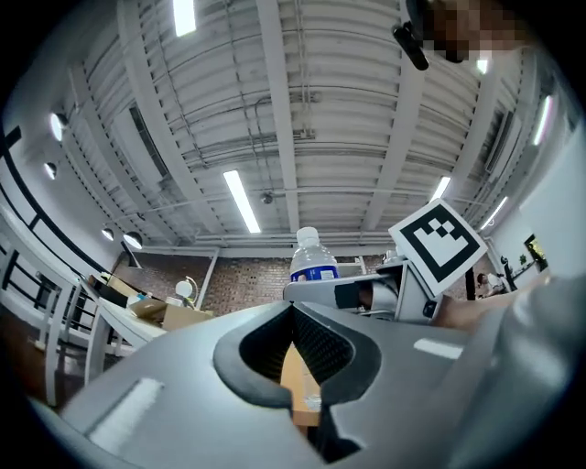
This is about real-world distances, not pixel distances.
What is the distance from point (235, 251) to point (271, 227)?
3.510 feet

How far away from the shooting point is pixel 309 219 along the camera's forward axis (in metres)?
2.97

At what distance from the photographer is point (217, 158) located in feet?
6.34

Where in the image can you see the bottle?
[312, 258]

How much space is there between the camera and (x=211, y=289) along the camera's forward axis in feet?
8.68

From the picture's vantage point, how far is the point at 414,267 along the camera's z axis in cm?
7.6

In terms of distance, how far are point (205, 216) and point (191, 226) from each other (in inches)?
30.68

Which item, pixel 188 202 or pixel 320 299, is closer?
pixel 320 299

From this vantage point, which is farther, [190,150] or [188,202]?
[188,202]

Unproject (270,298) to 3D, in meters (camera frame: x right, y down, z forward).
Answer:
(-0.427, 1.259, 2.551)

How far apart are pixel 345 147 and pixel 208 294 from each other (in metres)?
3.77

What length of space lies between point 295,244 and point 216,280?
199.1cm

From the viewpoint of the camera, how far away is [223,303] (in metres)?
2.48

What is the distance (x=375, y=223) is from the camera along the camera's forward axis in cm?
260.9

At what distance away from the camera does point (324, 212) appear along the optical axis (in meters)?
2.80

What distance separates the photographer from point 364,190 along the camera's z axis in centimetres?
197.2

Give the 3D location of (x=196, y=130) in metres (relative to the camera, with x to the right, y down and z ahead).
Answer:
(-1.454, -1.578, 1.543)

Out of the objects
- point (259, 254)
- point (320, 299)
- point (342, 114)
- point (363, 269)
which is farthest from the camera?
point (259, 254)
